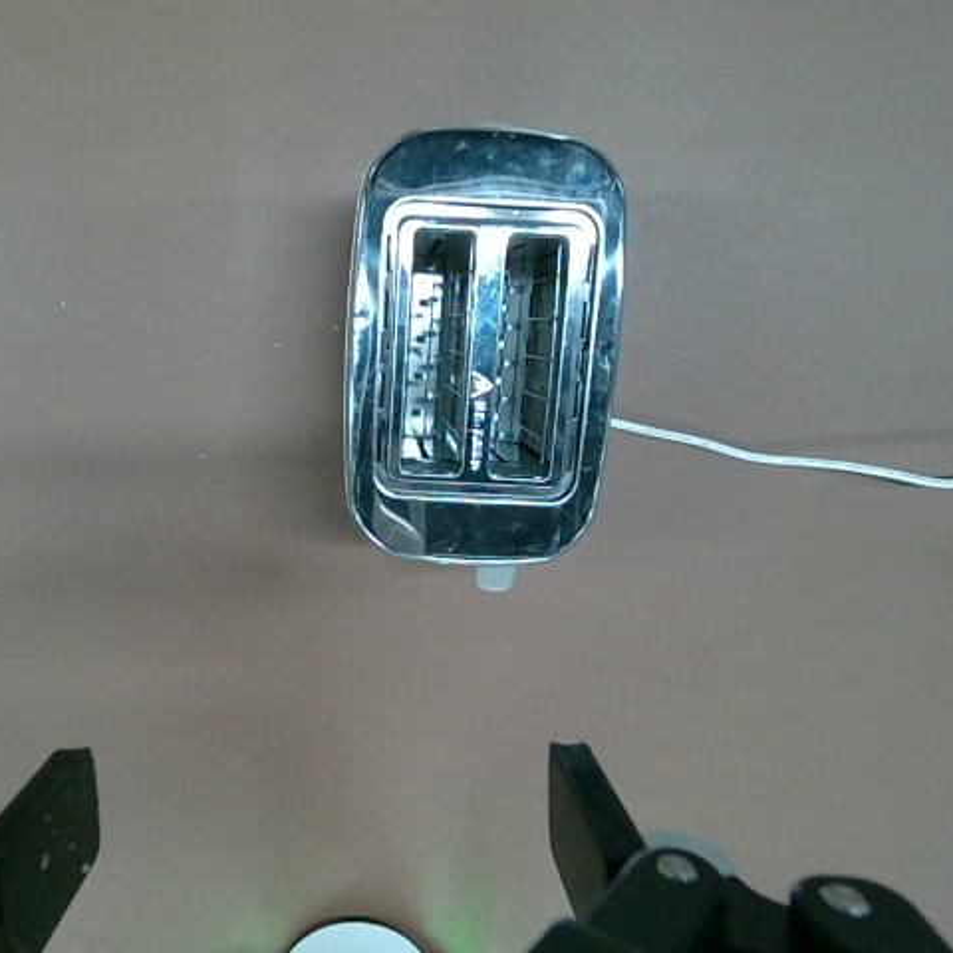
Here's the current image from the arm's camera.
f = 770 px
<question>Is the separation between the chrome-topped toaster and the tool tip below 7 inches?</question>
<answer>No.</answer>
